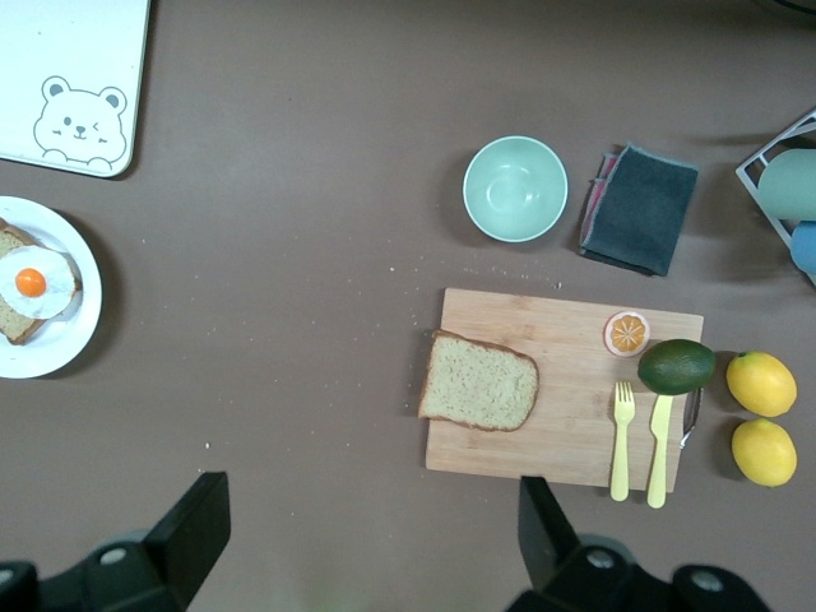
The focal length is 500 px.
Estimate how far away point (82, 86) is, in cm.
60.4
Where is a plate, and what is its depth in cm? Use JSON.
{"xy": [64, 337], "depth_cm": 62.0}
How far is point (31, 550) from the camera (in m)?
0.673
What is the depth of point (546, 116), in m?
0.605
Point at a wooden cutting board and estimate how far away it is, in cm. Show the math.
Location: (565, 443)
Opposite edges: (555, 481), (573, 300)
Apparent size = √((573 - 555)² + (481 - 300)²) = 182 px
Real size ≈ 23.7 cm
Distance = focal length × real size / apparent size = 500 × 23.7 / 182 = 65.1 cm
